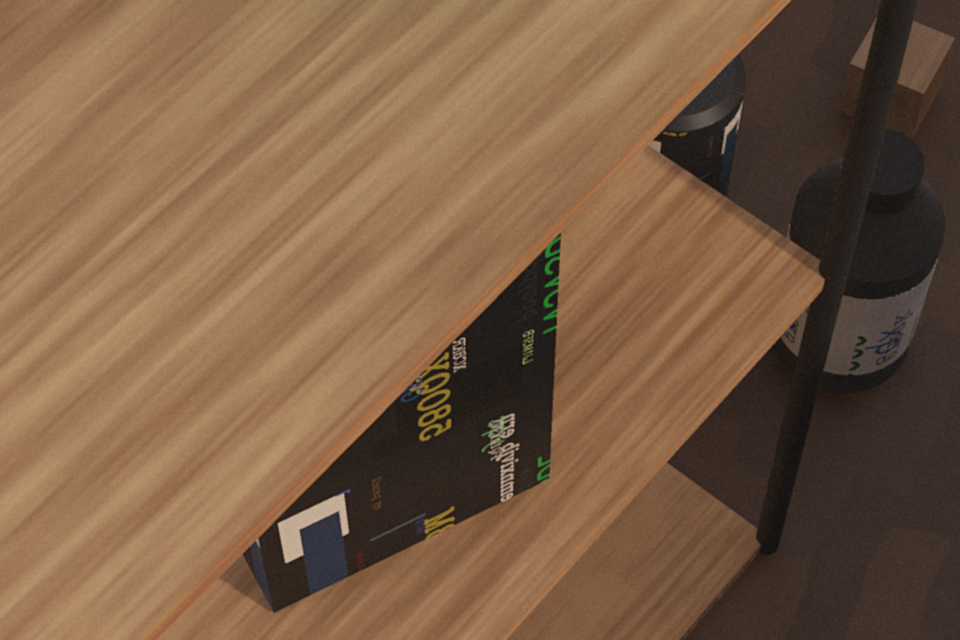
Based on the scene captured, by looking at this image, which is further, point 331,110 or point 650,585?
point 650,585

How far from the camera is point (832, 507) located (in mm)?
888

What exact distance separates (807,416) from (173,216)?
0.354 meters

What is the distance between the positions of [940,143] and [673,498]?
217 millimetres

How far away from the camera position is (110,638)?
1.416ft

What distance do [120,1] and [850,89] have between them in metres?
0.522

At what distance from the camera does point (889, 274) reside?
840 mm

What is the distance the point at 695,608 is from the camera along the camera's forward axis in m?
0.859

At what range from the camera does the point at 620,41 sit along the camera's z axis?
0.506 meters

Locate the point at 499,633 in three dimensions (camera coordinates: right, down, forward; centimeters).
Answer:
(0.6, 9.0, 64.3)

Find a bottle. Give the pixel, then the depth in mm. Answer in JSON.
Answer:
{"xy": [876, 267], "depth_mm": 839}

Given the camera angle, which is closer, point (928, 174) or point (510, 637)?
point (510, 637)

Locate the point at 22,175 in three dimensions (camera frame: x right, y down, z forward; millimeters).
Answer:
(-100, -32, 488)

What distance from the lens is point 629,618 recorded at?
33.73 inches

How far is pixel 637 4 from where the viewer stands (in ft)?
1.678

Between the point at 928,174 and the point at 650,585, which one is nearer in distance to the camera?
the point at 650,585

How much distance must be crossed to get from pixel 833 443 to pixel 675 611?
0.103 meters

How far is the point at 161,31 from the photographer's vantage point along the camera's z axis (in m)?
0.508
